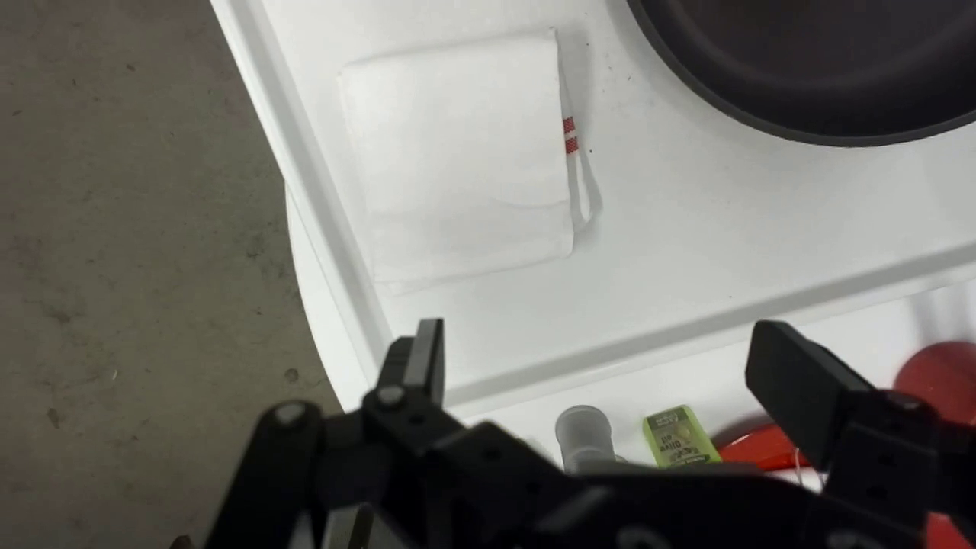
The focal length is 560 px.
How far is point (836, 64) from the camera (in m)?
0.376
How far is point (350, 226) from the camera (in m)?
0.431
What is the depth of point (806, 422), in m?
0.134
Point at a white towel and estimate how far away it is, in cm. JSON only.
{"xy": [459, 117], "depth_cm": 37.4}
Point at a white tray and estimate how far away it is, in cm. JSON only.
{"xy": [757, 226], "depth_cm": 41.0}
